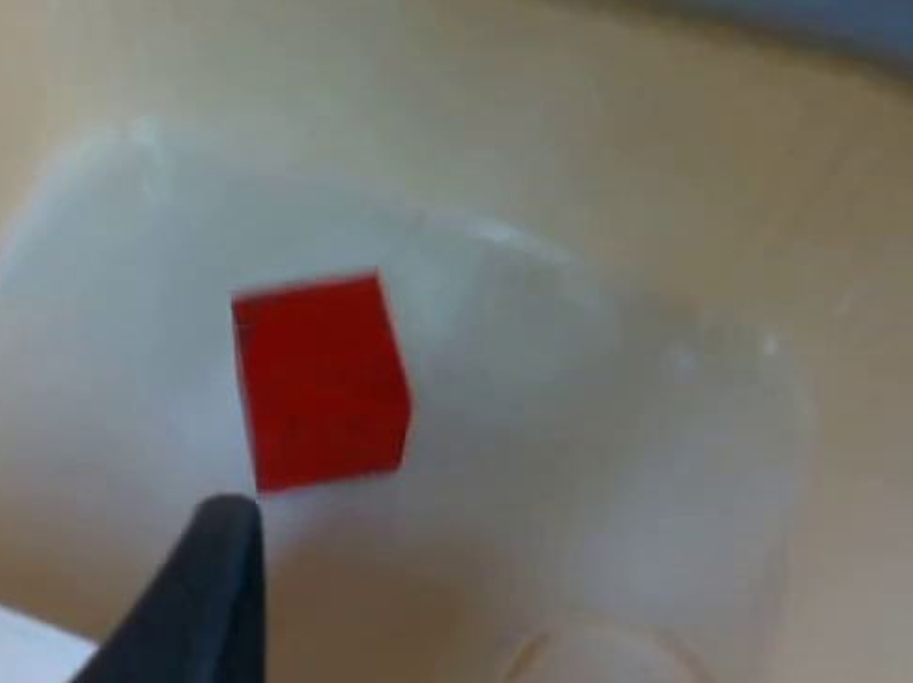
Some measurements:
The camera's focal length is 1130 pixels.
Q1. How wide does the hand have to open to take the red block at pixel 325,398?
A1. That'd be about 4.9 centimeters.

